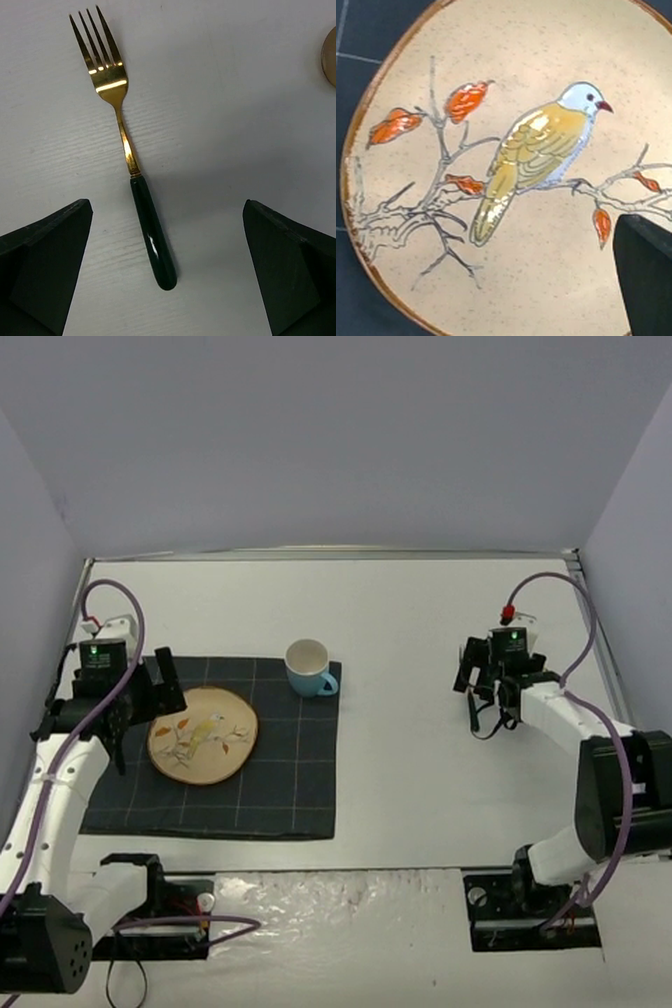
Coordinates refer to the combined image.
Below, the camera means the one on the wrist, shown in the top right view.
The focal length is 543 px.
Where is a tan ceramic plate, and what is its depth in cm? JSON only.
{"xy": [535, 168], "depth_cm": 28.6}
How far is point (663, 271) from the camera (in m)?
0.11
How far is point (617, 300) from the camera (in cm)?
29.4
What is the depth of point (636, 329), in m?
0.13
